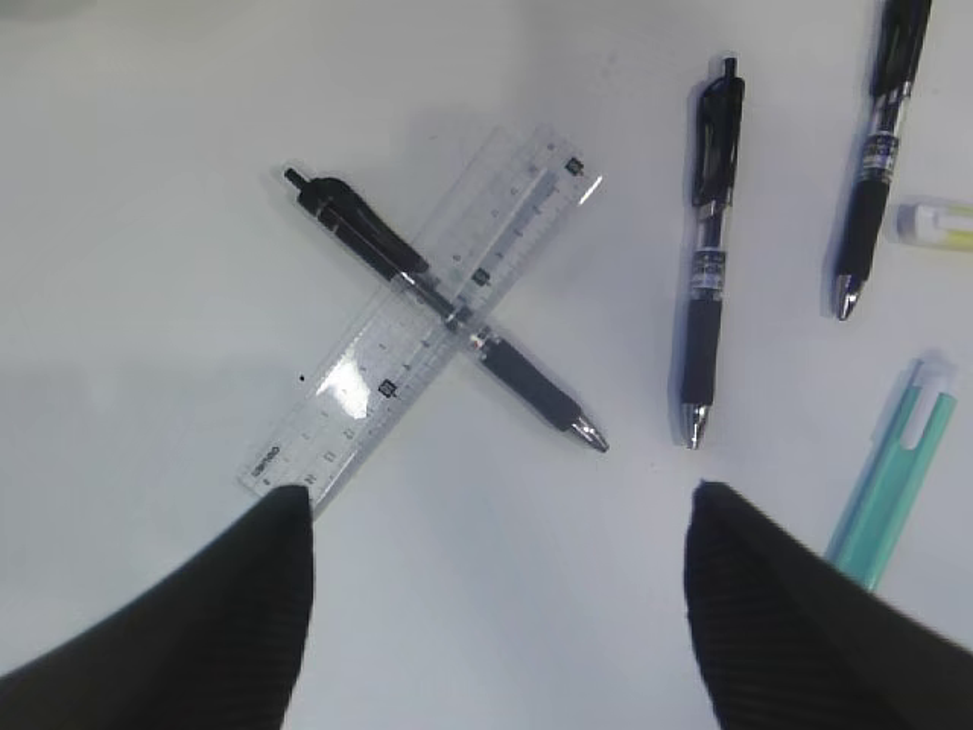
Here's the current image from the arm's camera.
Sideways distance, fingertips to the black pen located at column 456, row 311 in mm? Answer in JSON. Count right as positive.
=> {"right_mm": -14}
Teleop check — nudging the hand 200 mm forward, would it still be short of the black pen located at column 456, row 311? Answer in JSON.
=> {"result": false}
